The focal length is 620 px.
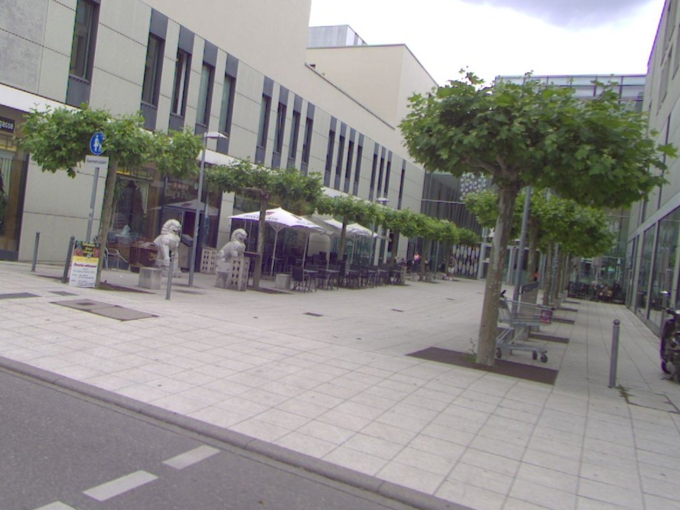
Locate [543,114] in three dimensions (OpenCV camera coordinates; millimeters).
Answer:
(2679, -1821, 8820)

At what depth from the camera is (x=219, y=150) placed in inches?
924

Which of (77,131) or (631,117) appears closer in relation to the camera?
(631,117)

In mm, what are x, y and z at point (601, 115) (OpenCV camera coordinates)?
(3157, -1663, 8202)

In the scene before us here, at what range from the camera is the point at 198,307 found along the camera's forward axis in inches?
457

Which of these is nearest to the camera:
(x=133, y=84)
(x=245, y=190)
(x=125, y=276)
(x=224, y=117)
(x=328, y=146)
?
(x=125, y=276)

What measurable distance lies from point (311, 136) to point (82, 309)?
78.0 feet

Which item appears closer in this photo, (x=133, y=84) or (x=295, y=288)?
(x=133, y=84)

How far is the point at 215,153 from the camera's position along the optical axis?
23.2m

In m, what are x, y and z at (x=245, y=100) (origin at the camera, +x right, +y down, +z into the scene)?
(-3.86, -6.05, 24.87)

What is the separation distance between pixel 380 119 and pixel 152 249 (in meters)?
25.7

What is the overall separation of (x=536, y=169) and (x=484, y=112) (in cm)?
109

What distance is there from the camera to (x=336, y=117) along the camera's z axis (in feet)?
112

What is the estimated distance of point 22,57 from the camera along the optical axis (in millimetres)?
14375

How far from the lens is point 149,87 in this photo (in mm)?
21838

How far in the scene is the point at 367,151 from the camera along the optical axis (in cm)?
3973

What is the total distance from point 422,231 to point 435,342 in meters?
22.0

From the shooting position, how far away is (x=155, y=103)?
64.5 feet

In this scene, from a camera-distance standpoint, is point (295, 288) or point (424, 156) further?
point (295, 288)

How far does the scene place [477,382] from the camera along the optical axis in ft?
25.9

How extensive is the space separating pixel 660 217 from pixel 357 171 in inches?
675

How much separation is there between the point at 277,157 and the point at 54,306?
2008cm

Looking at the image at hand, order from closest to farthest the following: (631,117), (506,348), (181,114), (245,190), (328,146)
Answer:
(631,117), (506,348), (245,190), (181,114), (328,146)
